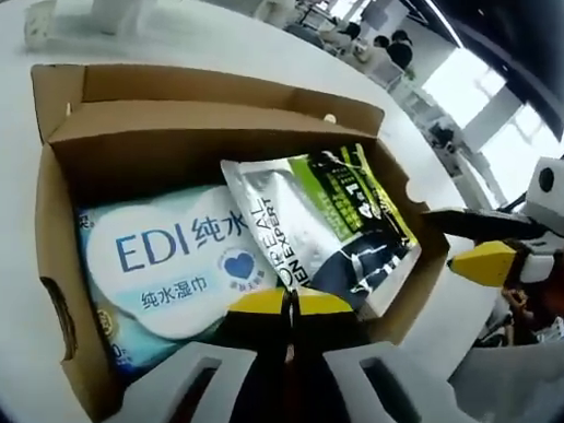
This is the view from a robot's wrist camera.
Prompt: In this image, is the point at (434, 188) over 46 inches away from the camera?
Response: No.

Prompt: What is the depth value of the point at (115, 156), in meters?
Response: About 0.094 meters.

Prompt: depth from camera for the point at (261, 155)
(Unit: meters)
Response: About 0.161 meters.

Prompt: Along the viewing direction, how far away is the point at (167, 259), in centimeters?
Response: About 10.1 centimeters.

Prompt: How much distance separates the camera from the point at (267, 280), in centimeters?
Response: About 11.9 centimeters.

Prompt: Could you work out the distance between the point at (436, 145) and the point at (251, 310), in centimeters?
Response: About 521.1 centimeters.

